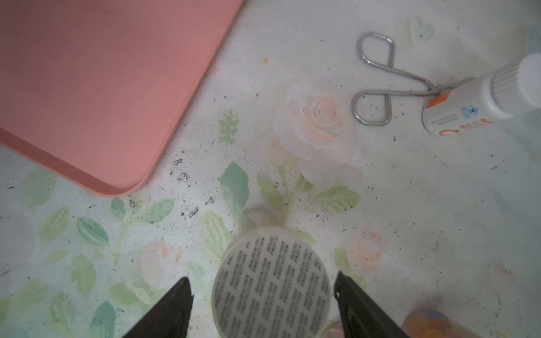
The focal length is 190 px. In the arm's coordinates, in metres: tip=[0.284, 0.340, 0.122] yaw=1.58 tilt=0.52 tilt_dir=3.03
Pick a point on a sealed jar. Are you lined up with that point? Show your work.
Sealed jar: pixel (272, 257)
Spot straight below the gripper: (266, 284)
Gap right in the image ≈ 0.003 m
Gap up in the image ≈ 0.013 m
Image right, in the arm's axes = (cos(yaw), sin(yaw)) = (cos(1.58), sin(1.58)) = (-0.009, 1.000)
Image up, in the arm's axes = (-sin(yaw), cos(yaw)) = (-1.000, -0.009)
Move = gap right × image right + gap up × image up = 0.003 × (-0.009, 1.000) + 0.013 × (-1.000, -0.009) = (-0.013, 0.003) m
Target = tip + move = (0.284, 0.340) + (-0.013, 0.003) = (0.271, 0.343) m
Distance to move = √((-0.013)² + 0.003²) = 0.013 m
Lined up (within 0.02 m)? 0.013 < 0.02, so yes
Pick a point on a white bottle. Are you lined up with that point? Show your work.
White bottle: pixel (468, 99)
Spot straight below the gripper: (266, 284)
Gap right in the image ≈ 0.192 m
Gap up in the image ≈ 0.123 m
Image right, in the arm's axes = (cos(yaw), sin(yaw)) = (cos(1.58), sin(1.58)) = (-0.009, 1.000)
Image up, in the arm's axes = (-sin(yaw), cos(yaw)) = (-1.000, -0.009)
Move = gap right × image right + gap up × image up = 0.192 × (-0.009, 1.000) + 0.123 × (-1.000, -0.009) = (-0.125, 0.191) m
Target = tip + move = (0.284, 0.340) + (-0.125, 0.191) = (0.159, 0.531) m
Distance to move = √((-0.125)² + 0.191²) = 0.228 m
Lined up (within 0.02 m)? 0.228 ≥ 0.02, so no
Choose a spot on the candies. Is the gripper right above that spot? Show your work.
Candies: pixel (433, 322)
Spot straight below the gripper: (266, 284)
Gap right in the image ≈ 0.182 m
Gap up in the image ≈ -0.083 m
Image right, in the arm's axes = (cos(yaw), sin(yaw)) = (cos(1.58), sin(1.58)) = (-0.009, 1.000)
Image up, in the arm's axes = (-sin(yaw), cos(yaw)) = (-1.000, -0.009)
Move = gap right × image right + gap up × image up = 0.182 × (-0.009, 1.000) + (-0.083) × (-1.000, -0.009) = (0.081, 0.183) m
Target = tip + move = (0.284, 0.340) + (0.081, 0.183) = (0.365, 0.523) m
Distance to move = √(0.081² + 0.183²) = 0.200 m
Lined up (within 0.02 m)? 0.200 ≥ 0.02, so no
